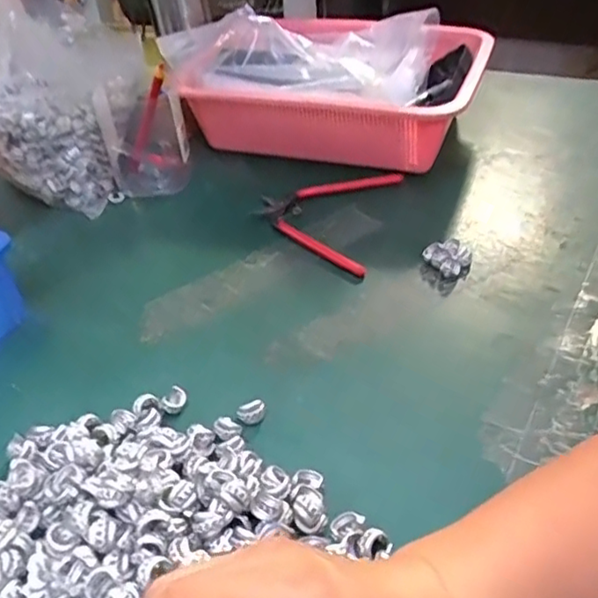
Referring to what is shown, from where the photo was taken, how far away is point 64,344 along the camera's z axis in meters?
0.475

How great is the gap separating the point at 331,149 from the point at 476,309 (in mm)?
232

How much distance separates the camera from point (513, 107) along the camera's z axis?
2.258 feet

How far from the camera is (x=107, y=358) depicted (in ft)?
1.516

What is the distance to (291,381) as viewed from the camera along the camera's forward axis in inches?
16.93

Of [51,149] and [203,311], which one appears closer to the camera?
[203,311]

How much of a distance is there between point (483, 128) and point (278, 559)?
54.8cm

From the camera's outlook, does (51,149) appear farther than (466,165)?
No

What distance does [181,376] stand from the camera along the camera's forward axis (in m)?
0.429

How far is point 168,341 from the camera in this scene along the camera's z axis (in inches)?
18.39

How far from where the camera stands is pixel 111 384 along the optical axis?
442mm

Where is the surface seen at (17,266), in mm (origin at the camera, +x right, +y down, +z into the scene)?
(-236, -28, 531)

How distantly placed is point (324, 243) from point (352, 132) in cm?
12.0

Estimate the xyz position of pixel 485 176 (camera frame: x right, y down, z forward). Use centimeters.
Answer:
(17.6, -11.6, 59.9)

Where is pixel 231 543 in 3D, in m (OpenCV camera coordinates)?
(-0.035, 0.126, 0.326)

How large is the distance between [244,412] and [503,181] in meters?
0.344

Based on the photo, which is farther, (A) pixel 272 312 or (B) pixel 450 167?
(B) pixel 450 167

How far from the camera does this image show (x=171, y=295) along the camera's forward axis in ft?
1.677

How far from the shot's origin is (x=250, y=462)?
0.367 metres

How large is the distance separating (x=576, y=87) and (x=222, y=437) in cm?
60.5

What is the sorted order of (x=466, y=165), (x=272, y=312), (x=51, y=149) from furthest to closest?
(x=466, y=165), (x=51, y=149), (x=272, y=312)

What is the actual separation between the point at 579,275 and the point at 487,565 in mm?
307

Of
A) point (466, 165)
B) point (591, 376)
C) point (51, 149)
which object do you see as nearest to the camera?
point (591, 376)
